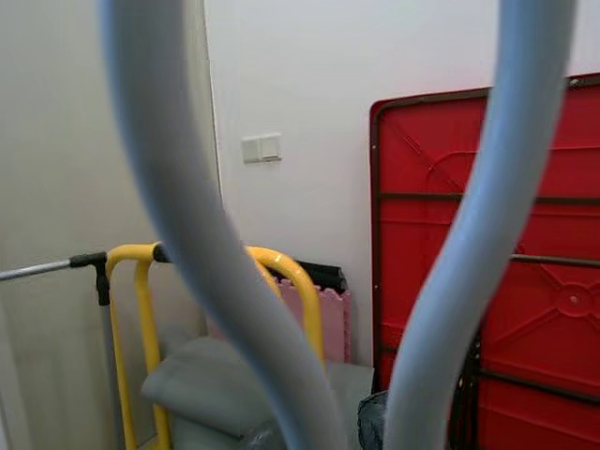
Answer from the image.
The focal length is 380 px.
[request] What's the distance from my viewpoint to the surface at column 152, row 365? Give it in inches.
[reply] 39 in from the camera.
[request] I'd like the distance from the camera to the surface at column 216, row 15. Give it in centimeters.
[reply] I'd estimate 116 cm.
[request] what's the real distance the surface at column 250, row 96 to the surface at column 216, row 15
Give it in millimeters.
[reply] About 269 mm, straight-line.
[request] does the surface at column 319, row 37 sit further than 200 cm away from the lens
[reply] no
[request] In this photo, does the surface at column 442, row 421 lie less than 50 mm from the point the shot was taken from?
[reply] no
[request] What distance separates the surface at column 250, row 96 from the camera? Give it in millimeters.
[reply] About 1171 mm.
